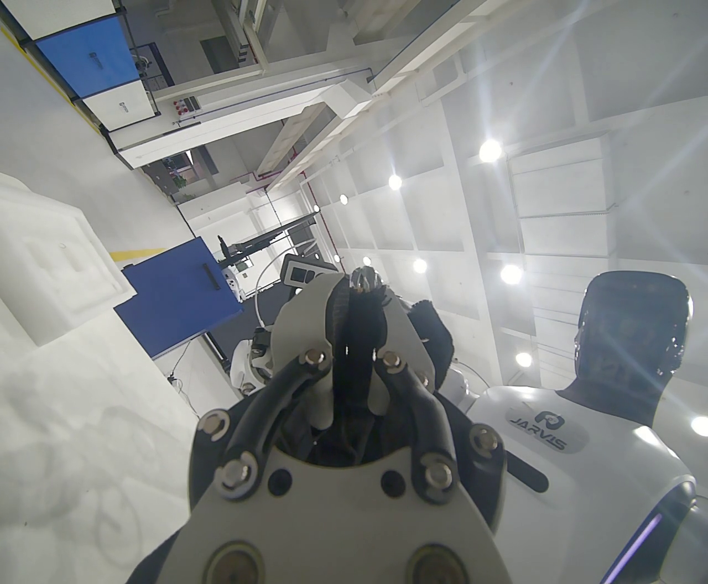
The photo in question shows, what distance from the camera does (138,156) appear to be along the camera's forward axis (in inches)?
161.24

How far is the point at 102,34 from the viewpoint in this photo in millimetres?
2347

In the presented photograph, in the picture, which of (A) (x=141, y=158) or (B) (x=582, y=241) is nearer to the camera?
(B) (x=582, y=241)

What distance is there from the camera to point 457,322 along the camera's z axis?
4773 millimetres

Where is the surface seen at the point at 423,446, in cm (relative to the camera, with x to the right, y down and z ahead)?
(2.1, 3.7, 6.4)

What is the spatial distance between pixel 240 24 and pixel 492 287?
5745mm

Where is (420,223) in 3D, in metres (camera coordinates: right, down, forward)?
(1.421, -1.259, 4.545)

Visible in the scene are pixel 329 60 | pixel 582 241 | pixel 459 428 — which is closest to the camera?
pixel 459 428

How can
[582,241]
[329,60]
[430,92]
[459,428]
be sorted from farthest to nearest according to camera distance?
[329,60] → [430,92] → [582,241] → [459,428]

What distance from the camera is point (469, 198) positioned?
353.1cm

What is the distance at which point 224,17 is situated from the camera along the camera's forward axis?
13.066 feet

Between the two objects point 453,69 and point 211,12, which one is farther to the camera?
point 211,12

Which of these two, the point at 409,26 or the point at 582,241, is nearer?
the point at 582,241

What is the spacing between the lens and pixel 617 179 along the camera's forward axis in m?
2.262

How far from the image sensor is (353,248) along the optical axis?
266.76 inches

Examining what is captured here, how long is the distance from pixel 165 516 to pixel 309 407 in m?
0.407

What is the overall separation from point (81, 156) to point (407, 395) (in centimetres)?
407.8

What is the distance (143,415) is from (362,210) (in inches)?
230.99

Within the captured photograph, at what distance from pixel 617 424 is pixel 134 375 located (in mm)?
755

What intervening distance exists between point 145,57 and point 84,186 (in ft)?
11.177

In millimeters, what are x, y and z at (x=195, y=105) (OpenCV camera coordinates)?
(-2168, -2902, 3837)

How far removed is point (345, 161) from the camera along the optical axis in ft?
18.480

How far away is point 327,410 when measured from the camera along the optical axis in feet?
0.303
